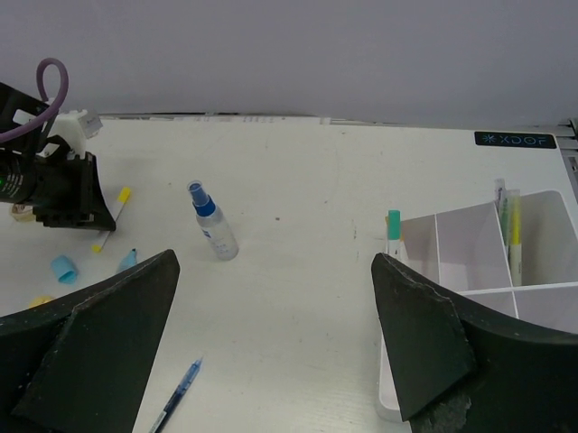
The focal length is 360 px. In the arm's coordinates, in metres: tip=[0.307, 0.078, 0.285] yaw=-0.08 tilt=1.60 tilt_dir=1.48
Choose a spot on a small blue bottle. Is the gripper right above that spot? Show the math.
Small blue bottle: at (211, 220)
Spot straight below the gripper: (324, 411)
Offset right in the picture ≈ -0.113 m
Offset up in the picture ≈ 0.187 m
Picture right, in the arm's axes = (cos(yaw), sin(yaw)) = (cos(-0.08), sin(-0.08)) = (0.997, -0.080)
Picture up, in the arm's axes = (-sin(yaw), cos(yaw)) = (0.080, 0.997)
Move = offset right · picture right + offset up · picture up = -0.113 · (0.997, -0.080) + 0.187 · (0.080, 0.997) = (-0.098, 0.195) m
Goal = tip + move = (0.307, 0.078) + (-0.098, 0.195) = (0.209, 0.273) m
Distance to move = √((-0.098)² + 0.195²) = 0.218 m
Lined up (within 0.02 m)? 0.218 ≥ 0.02, so no
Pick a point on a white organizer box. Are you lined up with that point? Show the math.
White organizer box: at (454, 247)
Spot straight below the gripper: (324, 411)
Offset right in the picture ≈ 0.159 m
Offset up in the picture ≈ 0.154 m
Picture right, in the arm's axes = (cos(yaw), sin(yaw)) = (cos(-0.08), sin(-0.08)) = (0.997, -0.080)
Picture up, in the arm's axes = (-sin(yaw), cos(yaw)) = (0.080, 0.997)
Move = offset right · picture right + offset up · picture up = 0.159 · (0.997, -0.080) + 0.154 · (0.080, 0.997) = (0.171, 0.141) m
Goal = tip + move = (0.307, 0.078) + (0.171, 0.141) = (0.478, 0.219) m
Distance to move = √(0.171² + 0.141²) = 0.222 m
Lined up (within 0.02 m)? 0.222 ≥ 0.02, so no
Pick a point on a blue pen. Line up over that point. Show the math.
Blue pen: at (179, 391)
Spot straight below the gripper: (324, 411)
Offset right in the picture ≈ -0.153 m
Offset up in the picture ≈ 0.022 m
Picture right, in the arm's axes = (cos(yaw), sin(yaw)) = (cos(-0.08), sin(-0.08)) = (0.997, -0.080)
Picture up, in the arm's axes = (-sin(yaw), cos(yaw)) = (0.080, 0.997)
Move = offset right · picture right + offset up · picture up = -0.153 · (0.997, -0.080) + 0.022 · (0.080, 0.997) = (-0.151, 0.034) m
Goal = tip + move = (0.307, 0.078) + (-0.151, 0.034) = (0.156, 0.112) m
Distance to move = √((-0.151)² + 0.034²) = 0.155 m
Lined up to begin with (within 0.02 m)? 0.155 ≥ 0.02, so no
